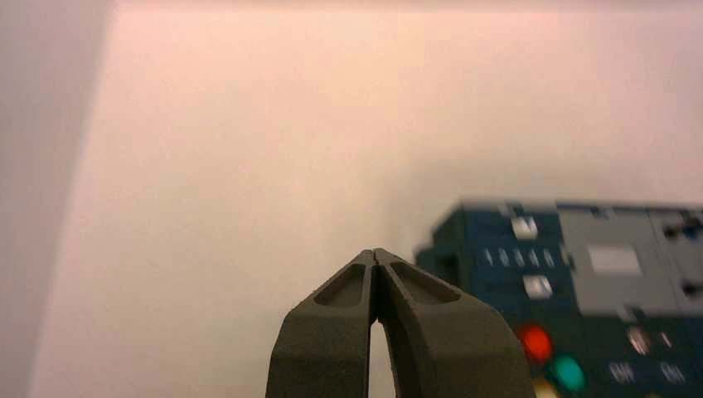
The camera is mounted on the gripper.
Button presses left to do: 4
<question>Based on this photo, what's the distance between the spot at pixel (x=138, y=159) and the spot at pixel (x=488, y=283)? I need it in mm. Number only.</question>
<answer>415</answer>
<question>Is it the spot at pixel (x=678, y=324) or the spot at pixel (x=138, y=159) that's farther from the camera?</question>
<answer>spot at pixel (x=138, y=159)</answer>
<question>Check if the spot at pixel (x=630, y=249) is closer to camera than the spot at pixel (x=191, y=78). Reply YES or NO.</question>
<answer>YES.</answer>
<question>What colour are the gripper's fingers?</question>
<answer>Dark grey or black</answer>
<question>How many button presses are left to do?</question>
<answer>4 button presses</answer>
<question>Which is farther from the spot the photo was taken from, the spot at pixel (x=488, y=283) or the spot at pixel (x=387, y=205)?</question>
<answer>spot at pixel (x=387, y=205)</answer>
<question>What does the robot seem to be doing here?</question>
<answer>Approaching a control panel</answer>
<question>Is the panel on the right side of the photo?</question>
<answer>Yes, the panel is on the right side.</answer>
